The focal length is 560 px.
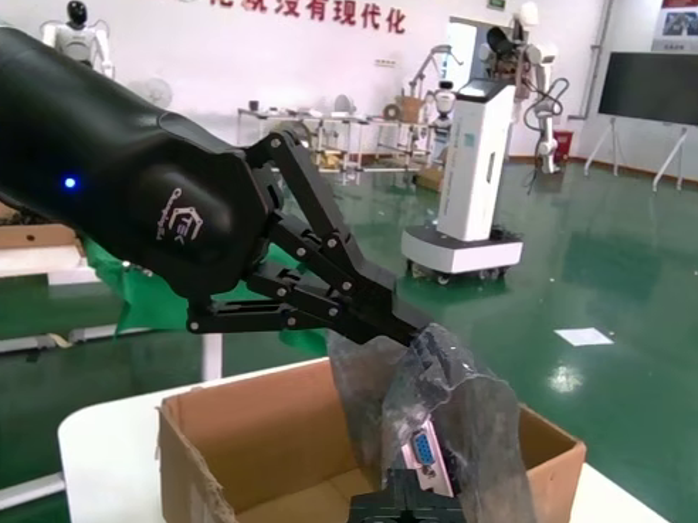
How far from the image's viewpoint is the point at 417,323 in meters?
0.270

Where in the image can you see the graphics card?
(420, 459)

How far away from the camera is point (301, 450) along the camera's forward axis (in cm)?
61.3

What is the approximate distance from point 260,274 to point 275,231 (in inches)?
0.97

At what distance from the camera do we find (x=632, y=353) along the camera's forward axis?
260.8cm

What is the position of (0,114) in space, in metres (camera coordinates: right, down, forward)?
(-0.146, -0.062, 0.238)

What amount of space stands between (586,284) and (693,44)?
4.341 metres

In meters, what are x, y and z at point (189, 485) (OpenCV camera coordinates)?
(-0.132, 0.186, 0.458)

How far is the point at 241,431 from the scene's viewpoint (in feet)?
1.847

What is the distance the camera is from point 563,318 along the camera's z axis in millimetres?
2942

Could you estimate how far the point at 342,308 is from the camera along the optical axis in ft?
0.887

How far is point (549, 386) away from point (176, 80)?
16.179ft

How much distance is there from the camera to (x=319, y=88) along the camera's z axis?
6.307 metres

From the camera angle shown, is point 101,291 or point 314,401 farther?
point 101,291

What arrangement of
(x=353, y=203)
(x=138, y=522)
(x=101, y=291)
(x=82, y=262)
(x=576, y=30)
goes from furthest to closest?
(x=576, y=30) > (x=353, y=203) > (x=101, y=291) > (x=82, y=262) > (x=138, y=522)

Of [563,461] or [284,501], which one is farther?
[284,501]

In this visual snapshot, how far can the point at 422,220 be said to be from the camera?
4.703 meters

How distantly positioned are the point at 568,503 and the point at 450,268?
8.873 ft
